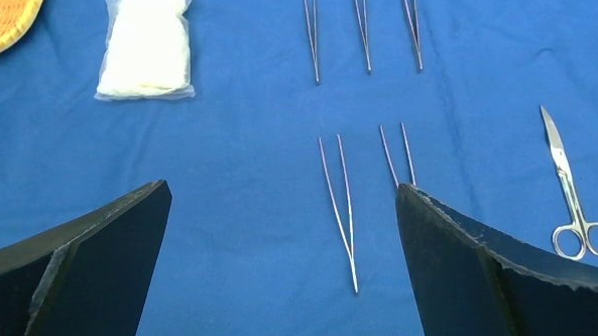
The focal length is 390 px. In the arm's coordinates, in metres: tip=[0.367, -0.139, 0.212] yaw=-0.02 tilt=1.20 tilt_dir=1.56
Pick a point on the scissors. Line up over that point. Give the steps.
Scissors: at (580, 227)
Going straight down, the gripper lands at: (299, 239)
Gap right in the image ≈ 0.235 m
Gap up in the image ≈ 0.008 m
Image right, in the arm's axes = (cos(yaw), sin(yaw)) = (cos(-0.02), sin(-0.02)) = (1.000, -0.020)
Image up, in the arm's axes = (-sin(yaw), cos(yaw)) = (0.020, 1.000)
Move = gap right * image right + gap up * image up = 0.235 * (1.000, -0.020) + 0.008 * (0.020, 1.000) = (0.235, 0.003) m
Goal = tip + move = (0.367, -0.139) + (0.235, 0.003) = (0.602, -0.136) m
Length of the move = sqrt(0.235^2 + 0.003^2) = 0.235 m
Lined up to begin with (within 0.02 m)? 0.235 >= 0.02, so no
